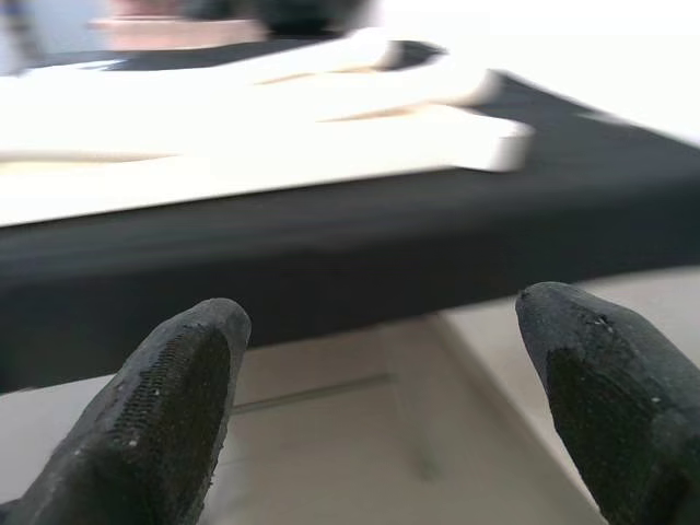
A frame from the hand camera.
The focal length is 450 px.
Query: How far from the camera would you say the surface at (x=375, y=113) is? In inches, please.
Result: 17 inches.
Query: Of the surface at (x=83, y=171) and the surface at (x=209, y=411), which is a longer way from the camera?
Result: The surface at (x=83, y=171).
Query: Measure the straight-line distance from the surface at (x=408, y=165) to the surface at (x=617, y=463). In inches, please.
Result: 14 inches.
Query: Check if the surface at (x=408, y=165) is closer to camera than the surface at (x=640, y=465).
Result: Nope.
